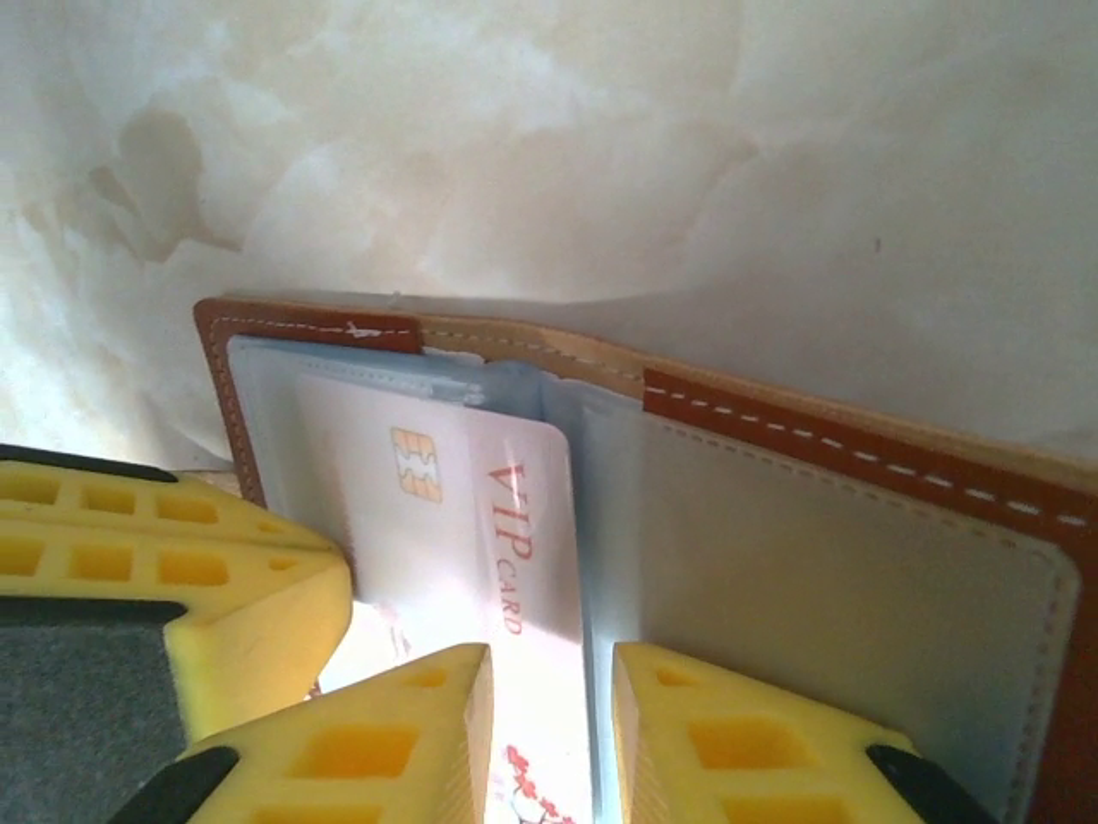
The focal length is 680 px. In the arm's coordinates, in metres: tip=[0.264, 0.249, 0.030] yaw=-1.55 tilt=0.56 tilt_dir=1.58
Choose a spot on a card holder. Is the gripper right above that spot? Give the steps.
Card holder: at (882, 567)
Spot straight below the gripper: (582, 639)
Gap right in the image ≈ 0.037 m
Gap up in the image ≈ 0.025 m
Image right, in the arm's axes = (cos(yaw), sin(yaw)) = (cos(-1.55), sin(-1.55)) = (0.021, -1.000)
Image up, in the arm's axes = (-sin(yaw), cos(yaw)) = (1.000, 0.021)
Move = gap right * image right + gap up * image up = 0.037 * (0.021, -1.000) + 0.025 * (1.000, 0.021) = (0.026, -0.036) m
New position = tip + move = (0.264, 0.249) + (0.026, -0.036) = (0.290, 0.213) m
Distance to move = sqrt(0.026^2 + (-0.036)^2) = 0.044 m
Lined up (within 0.02 m)? 0.044 >= 0.02, so no
